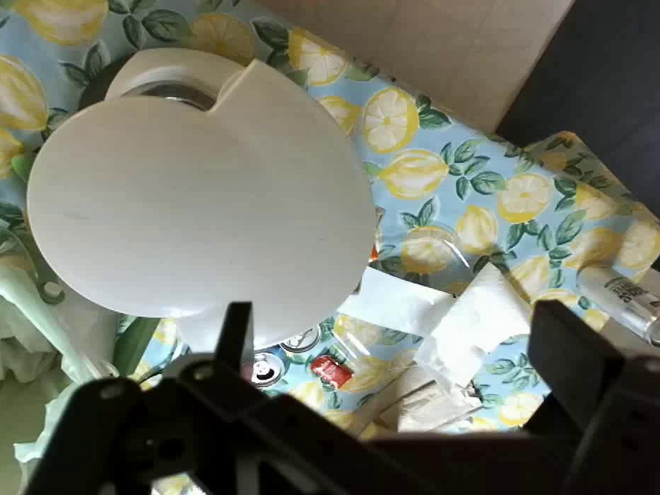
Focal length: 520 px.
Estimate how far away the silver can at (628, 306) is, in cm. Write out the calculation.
Real size ≈ 5.6 cm
Edges: (618, 321), (642, 288)
Size in pixels = sqrt((642 - 618)^2 + (321 - 288)^2) = 41 px
Depth = focal length * real size / size in pixels = 520 * 5.6 / 41 = 71.0 cm
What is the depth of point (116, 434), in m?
0.095
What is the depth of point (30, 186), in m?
0.329
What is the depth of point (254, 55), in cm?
60.1
